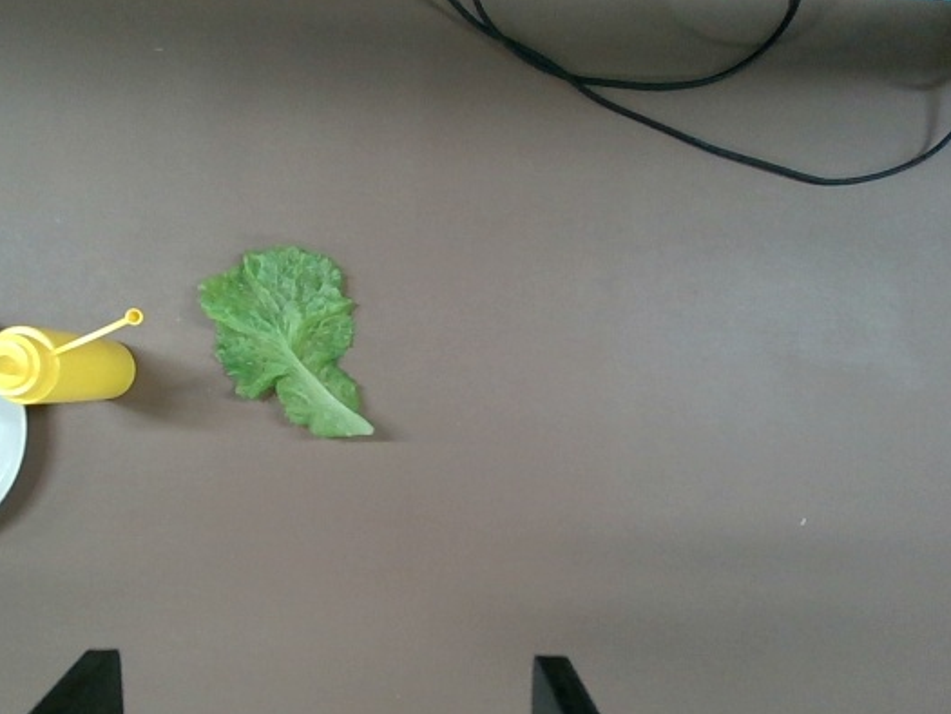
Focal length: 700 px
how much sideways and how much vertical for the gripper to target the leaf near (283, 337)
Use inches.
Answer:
left: 2.3, up: 3.0
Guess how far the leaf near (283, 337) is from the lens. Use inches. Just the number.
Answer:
21.3
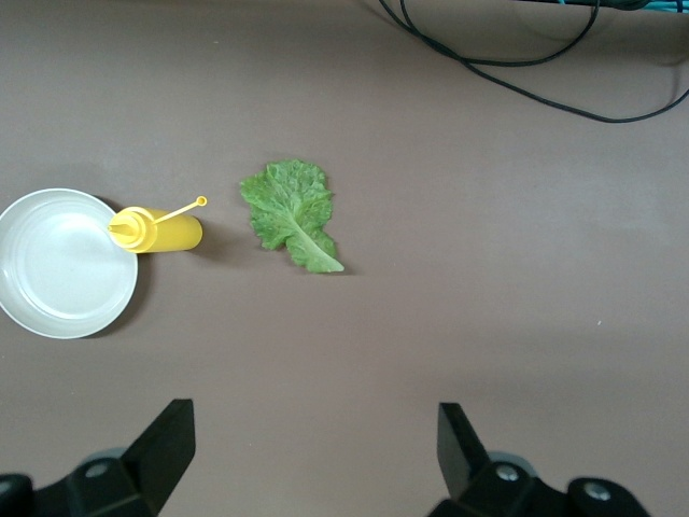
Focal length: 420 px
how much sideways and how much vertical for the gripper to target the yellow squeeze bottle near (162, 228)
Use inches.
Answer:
left: 7.2, up: 2.4
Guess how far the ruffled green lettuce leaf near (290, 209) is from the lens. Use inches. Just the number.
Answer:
21.4
